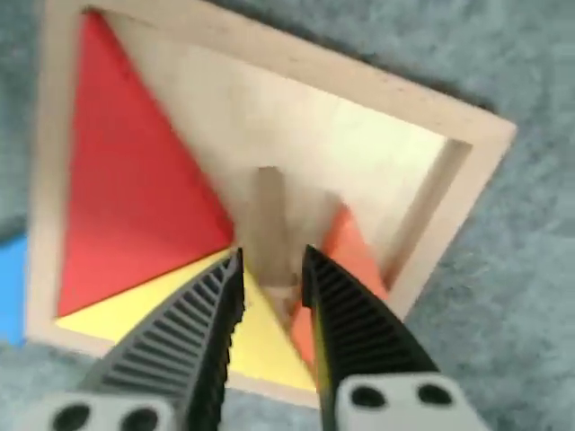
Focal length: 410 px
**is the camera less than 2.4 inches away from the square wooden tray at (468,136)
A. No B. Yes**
A. No

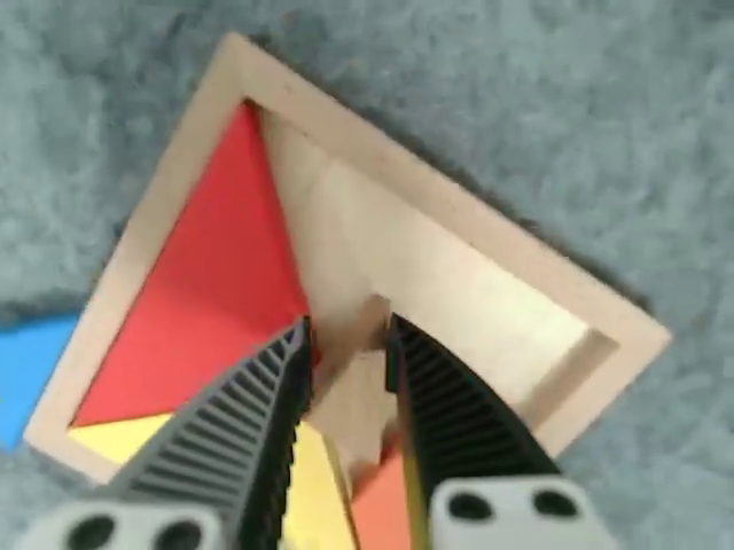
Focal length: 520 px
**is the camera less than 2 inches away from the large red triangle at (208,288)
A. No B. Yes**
A. No

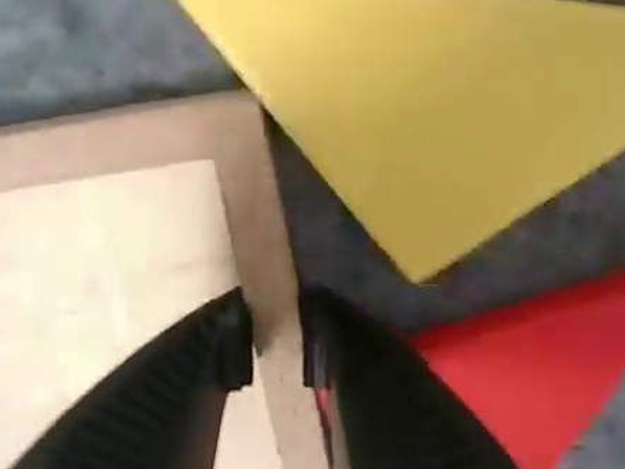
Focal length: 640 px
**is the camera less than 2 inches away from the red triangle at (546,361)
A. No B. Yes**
A. No

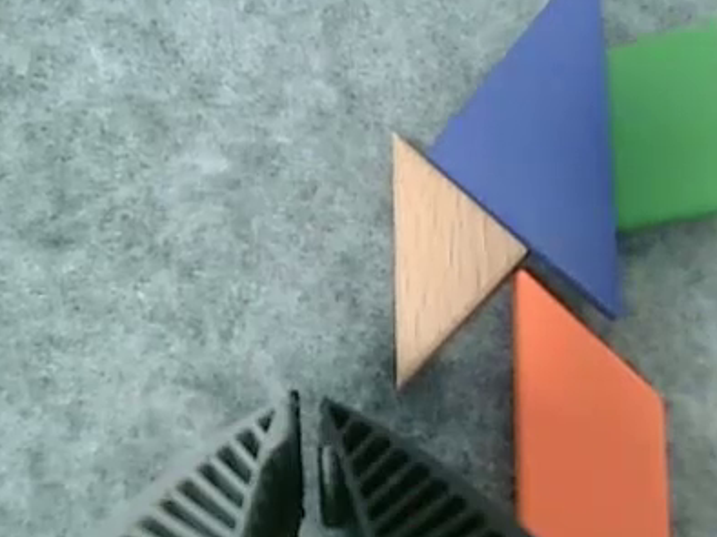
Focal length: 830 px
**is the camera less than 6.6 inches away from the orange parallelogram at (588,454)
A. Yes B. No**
A. Yes

